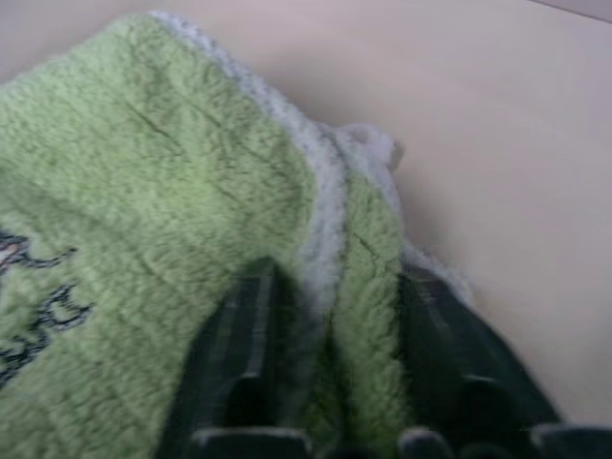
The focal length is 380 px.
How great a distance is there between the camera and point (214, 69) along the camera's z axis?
10.7cm

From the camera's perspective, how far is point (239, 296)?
0.254 feet

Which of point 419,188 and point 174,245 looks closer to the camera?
point 174,245

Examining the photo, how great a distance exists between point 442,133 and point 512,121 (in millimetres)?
24

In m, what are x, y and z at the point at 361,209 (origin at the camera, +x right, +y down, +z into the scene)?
(0.013, -0.005, 0.092)

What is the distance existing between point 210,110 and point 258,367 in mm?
72

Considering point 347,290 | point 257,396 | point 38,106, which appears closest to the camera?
point 257,396

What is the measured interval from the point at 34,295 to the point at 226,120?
2.51 inches

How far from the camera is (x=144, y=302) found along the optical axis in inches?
3.39

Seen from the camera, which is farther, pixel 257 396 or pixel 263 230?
pixel 263 230

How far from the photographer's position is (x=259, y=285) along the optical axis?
0.265 feet

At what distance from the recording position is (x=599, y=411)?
90 mm

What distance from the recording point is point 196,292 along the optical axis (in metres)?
0.089

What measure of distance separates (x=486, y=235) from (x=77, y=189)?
0.116 metres

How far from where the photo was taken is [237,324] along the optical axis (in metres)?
0.070

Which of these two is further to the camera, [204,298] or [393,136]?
[393,136]

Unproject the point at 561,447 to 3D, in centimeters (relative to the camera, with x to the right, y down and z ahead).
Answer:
(3.6, 3.1, 5.4)

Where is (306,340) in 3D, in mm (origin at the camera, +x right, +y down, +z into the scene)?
(0, 24, 81)

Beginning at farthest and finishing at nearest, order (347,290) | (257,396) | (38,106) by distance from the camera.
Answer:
(38,106) > (347,290) > (257,396)

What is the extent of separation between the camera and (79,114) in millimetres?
108

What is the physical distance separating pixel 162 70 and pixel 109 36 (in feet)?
0.073

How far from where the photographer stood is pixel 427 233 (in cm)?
11.5

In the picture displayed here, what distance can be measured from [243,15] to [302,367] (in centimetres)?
16.7
